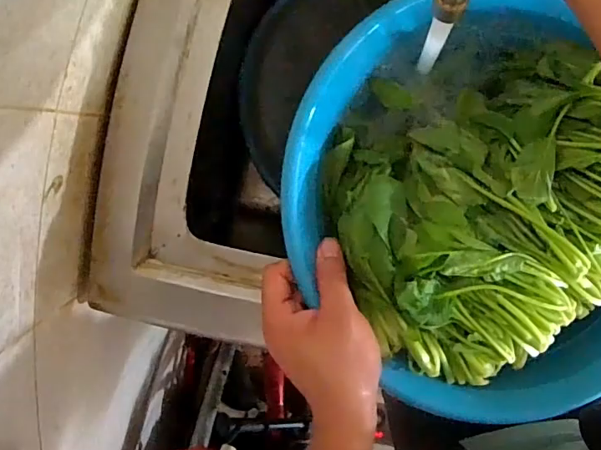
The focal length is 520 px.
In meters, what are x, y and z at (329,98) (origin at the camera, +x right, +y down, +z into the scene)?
(0.022, -0.101, 0.402)

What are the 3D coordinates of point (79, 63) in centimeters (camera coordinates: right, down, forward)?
(-20.9, -14.2, 42.5)

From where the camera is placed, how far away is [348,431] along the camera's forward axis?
0.362m

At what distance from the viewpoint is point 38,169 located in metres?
0.404

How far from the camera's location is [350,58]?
1.315 ft

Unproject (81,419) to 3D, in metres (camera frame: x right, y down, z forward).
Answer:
(-0.296, 0.246, 0.592)

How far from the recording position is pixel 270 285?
400mm

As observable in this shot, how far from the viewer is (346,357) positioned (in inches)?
14.26

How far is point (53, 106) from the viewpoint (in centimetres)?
40.1

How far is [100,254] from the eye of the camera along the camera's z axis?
532mm

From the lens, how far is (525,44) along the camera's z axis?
416 millimetres

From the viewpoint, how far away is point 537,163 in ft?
1.203
